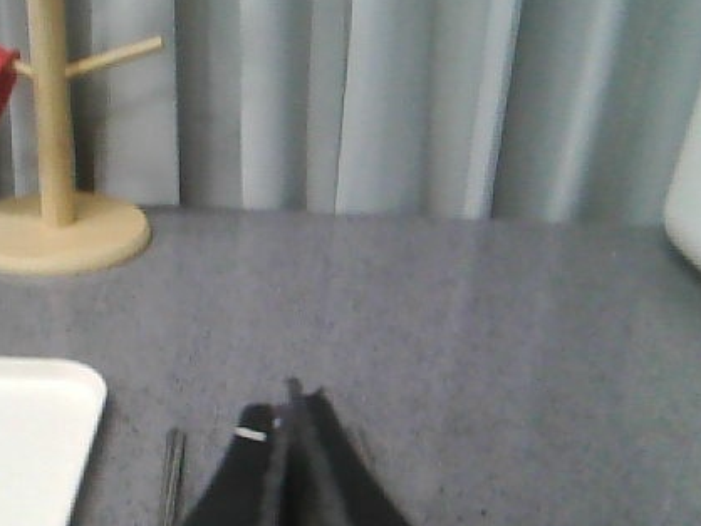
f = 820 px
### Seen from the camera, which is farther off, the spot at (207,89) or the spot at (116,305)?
The spot at (207,89)

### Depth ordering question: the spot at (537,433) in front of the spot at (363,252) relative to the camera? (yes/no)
Yes

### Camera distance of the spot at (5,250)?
About 60.4 cm

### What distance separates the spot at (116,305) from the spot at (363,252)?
About 21.5 cm

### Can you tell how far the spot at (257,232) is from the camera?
About 70.7 cm

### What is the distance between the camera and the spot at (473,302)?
About 62.3 cm

